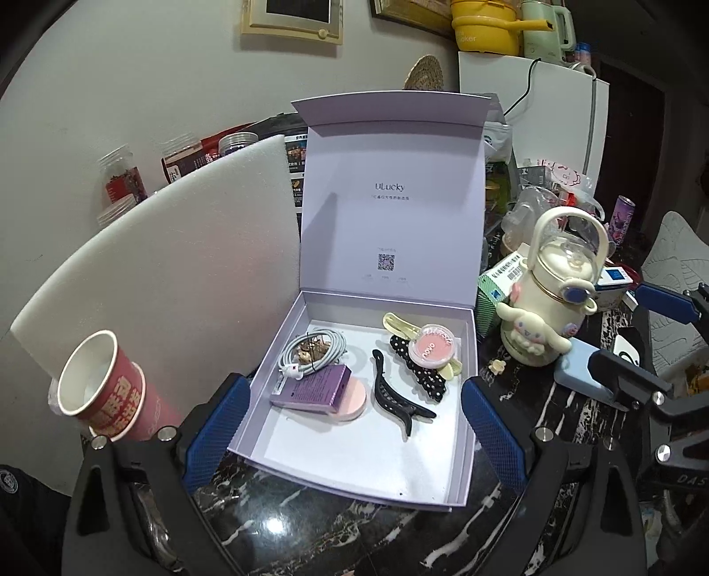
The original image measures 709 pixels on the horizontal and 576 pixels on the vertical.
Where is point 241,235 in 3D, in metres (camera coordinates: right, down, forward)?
(-0.112, -0.065, 0.252)

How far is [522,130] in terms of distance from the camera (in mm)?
612

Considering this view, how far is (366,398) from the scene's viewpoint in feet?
0.970

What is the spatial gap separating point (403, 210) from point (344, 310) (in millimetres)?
151

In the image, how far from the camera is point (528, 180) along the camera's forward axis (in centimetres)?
53.8

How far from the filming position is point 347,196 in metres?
0.314

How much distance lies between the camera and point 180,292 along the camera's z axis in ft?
0.717

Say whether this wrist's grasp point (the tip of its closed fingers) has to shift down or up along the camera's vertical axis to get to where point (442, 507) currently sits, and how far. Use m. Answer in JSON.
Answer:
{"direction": "down", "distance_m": 0.149}

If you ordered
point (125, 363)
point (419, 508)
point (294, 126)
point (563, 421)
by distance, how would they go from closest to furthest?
1. point (125, 363)
2. point (419, 508)
3. point (563, 421)
4. point (294, 126)

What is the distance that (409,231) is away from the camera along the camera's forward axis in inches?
11.98

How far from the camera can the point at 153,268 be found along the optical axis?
0.618 feet

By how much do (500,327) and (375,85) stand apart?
649mm

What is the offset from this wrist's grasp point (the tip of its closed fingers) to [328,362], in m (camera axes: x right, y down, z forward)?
(-0.026, 0.031, 0.154)

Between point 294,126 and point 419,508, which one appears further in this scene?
point 294,126

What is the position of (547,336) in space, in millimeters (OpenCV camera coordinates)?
(200, 37, 227)

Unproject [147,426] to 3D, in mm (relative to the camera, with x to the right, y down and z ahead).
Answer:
(-177, 108, 165)

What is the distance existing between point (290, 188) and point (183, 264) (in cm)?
14.3

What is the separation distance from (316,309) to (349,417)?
158 millimetres

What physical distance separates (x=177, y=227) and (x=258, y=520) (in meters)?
0.294

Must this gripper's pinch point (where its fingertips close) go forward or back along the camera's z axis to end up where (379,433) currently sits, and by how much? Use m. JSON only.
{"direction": "forward", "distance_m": 0.135}

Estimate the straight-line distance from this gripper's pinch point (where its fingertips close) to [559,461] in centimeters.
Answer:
10.0

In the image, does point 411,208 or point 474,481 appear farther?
point 411,208

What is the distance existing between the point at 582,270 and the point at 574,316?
5.0 cm

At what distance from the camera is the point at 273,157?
24.0 cm

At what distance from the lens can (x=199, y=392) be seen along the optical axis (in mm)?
275

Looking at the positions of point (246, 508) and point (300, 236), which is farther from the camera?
point (300, 236)

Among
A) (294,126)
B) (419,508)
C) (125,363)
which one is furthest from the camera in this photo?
(294,126)
